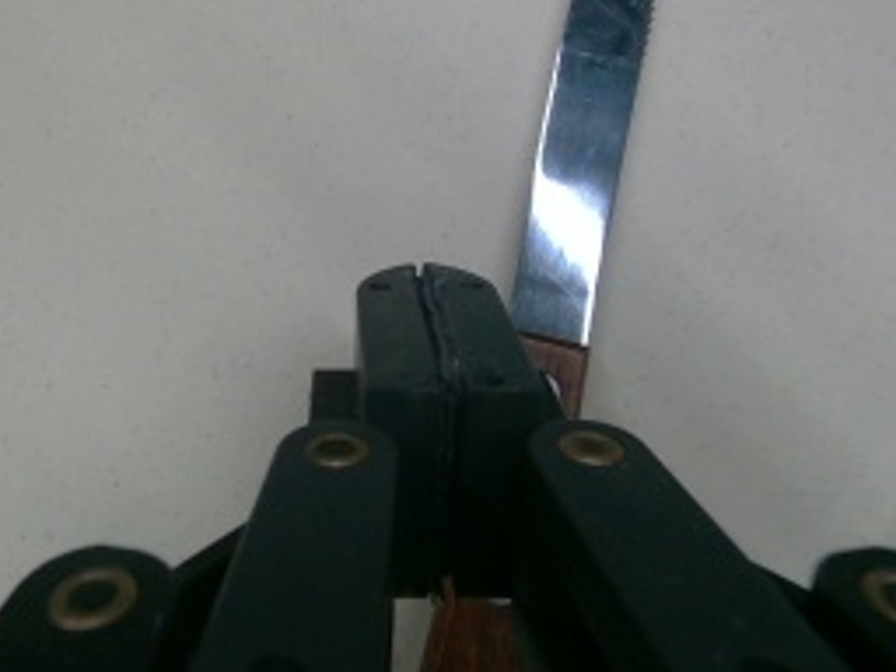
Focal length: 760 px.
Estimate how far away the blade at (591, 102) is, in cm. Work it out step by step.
Real size ≈ 1.4 cm
Edge pixels: (551, 95), (627, 109)
Apparent size = √((627 − 551)² + (109 − 95)²) = 77 px
Depth = focal length × real size ÷ apparent size = 760 × 1.4 ÷ 77 = 13.8 cm
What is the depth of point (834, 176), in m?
0.130
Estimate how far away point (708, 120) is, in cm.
13.5
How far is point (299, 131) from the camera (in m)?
0.141
